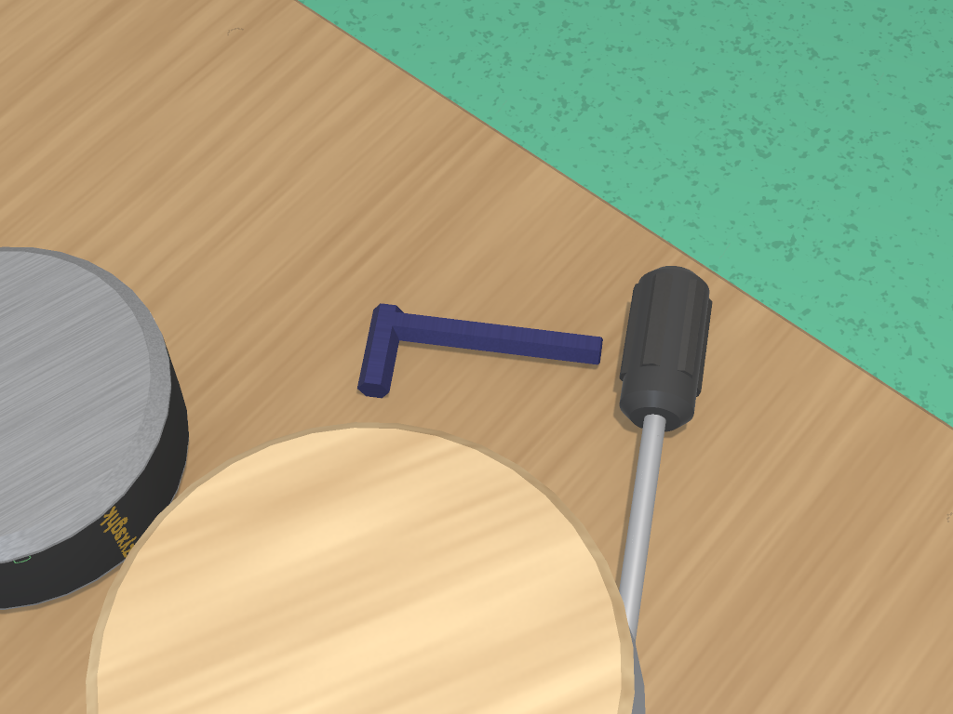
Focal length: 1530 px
Which of the two, the point at [881, 256] or the point at [657, 667], is further from the camera? -> Checking the point at [881, 256] against the point at [657, 667], the farther from the camera turns out to be the point at [881, 256].
Which of the two, the screwdriver at [658, 394] or the point at [604, 575], is further from the camera? -> Checking the screwdriver at [658, 394] against the point at [604, 575], the farther from the camera turns out to be the screwdriver at [658, 394].
Which of the two, the point at [639, 368] or the point at [123, 600], is further from the camera? -> Checking the point at [639, 368] against the point at [123, 600], the farther from the camera turns out to be the point at [639, 368].
Which of the two, the hex key at [463, 337] or the point at [204, 541], is further from the camera? -> Checking the hex key at [463, 337] against the point at [204, 541], the farther from the camera turns out to be the hex key at [463, 337].
For this image, determine the depth of the point at [522, 629]. No need to be exact. -> From the lens, the point at [522, 629] is about 0.22 m away.
How far is it from the hex key at [463, 337] over to the point at [204, 541]? No need to be exact. -> The estimated distance from the point at [204, 541] to the hex key at [463, 337] is 0.18 m.
